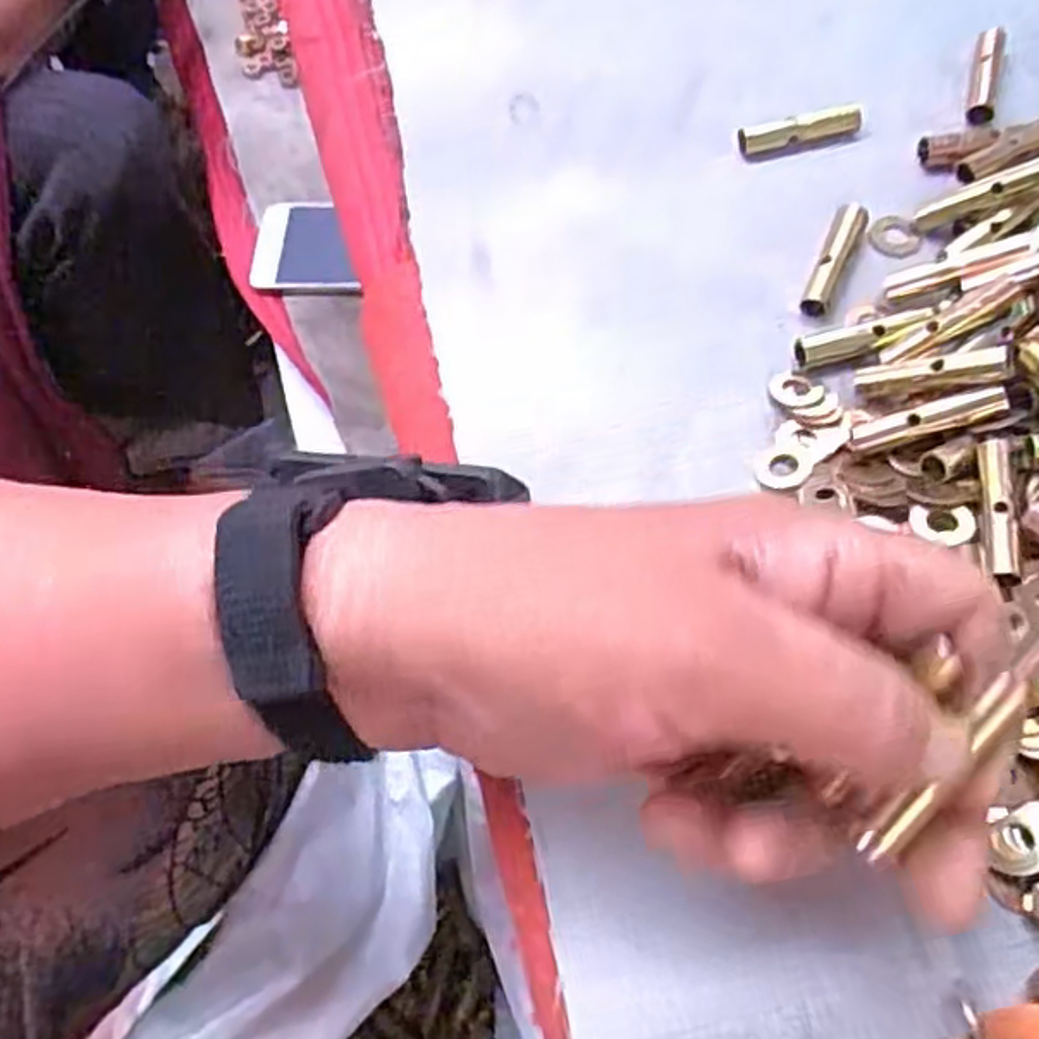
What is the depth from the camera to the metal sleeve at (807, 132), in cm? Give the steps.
Edge pixels: (737, 145), (863, 118)
Actual span parallel to the image plane ~ 4.7 cm
Span in the image = sqrt((863 - 737)**2 + (145 - 118)**2) = 129 px
Focal length ~ 990 px
Distance from the camera = focal length * actual span / span in the image = 990 * 4.7 / 129 = 36.1 cm
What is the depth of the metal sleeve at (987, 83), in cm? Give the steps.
Edge pixels: (992, 27), (976, 126)
Actual span parallel to the image plane ~ 3.6 cm
Span in the image = sqrt((992 - 976)**2 + (126 - 27)**2) = 100 px
Distance from the camera = focal length * actual span / span in the image = 990 * 3.6 / 100 = 35.6 cm
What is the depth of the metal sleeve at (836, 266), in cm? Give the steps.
Edge pixels: (858, 203), (808, 317)
Actual span parallel to the image plane ~ 4.1 cm
Span in the image = sqrt((858 - 808)**2 + (317 - 203)**2) = 124 px
Distance from the camera = focal length * actual span / span in the image = 990 * 4.1 / 124 = 32.7 cm
